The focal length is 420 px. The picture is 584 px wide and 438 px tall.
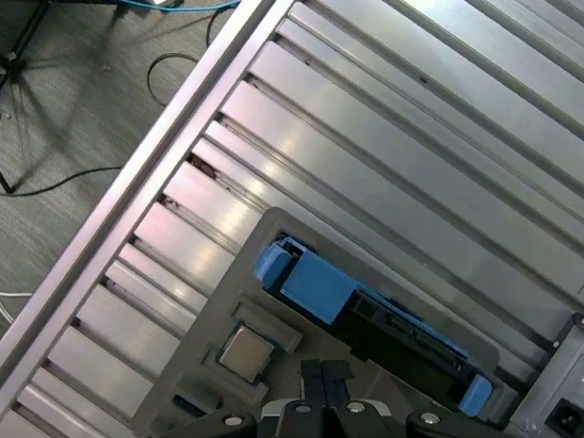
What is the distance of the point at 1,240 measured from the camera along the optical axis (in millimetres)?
1173

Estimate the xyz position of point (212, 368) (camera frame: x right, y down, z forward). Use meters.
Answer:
(-0.059, 0.112, 0.317)

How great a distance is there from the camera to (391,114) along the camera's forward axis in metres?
0.343

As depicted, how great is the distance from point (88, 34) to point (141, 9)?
16.3 centimetres

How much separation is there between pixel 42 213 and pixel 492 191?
47.19 inches

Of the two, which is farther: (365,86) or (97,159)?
(97,159)

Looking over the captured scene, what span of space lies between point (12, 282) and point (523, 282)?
128.3cm

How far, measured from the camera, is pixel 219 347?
0.321 m

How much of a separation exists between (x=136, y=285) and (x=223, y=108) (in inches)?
6.20

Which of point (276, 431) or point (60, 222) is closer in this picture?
point (276, 431)

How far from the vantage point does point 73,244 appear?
1.100 feet

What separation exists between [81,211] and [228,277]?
3.304 feet

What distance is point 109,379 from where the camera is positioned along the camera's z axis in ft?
1.096

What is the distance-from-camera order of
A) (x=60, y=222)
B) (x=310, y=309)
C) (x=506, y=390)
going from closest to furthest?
(x=310, y=309)
(x=506, y=390)
(x=60, y=222)

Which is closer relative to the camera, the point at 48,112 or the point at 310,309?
the point at 310,309

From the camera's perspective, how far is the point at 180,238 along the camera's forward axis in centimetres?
33.8

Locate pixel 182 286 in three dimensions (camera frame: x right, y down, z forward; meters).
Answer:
(-0.087, 0.053, 0.337)

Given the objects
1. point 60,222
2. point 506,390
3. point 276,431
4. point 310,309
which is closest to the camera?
point 276,431

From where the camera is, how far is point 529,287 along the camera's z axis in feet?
1.107

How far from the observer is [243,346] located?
31.5 centimetres

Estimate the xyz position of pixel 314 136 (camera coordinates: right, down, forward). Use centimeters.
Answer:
(1.9, -6.6, 34.1)

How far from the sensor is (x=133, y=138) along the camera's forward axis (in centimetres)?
118.2

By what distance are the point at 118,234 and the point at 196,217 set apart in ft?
0.206
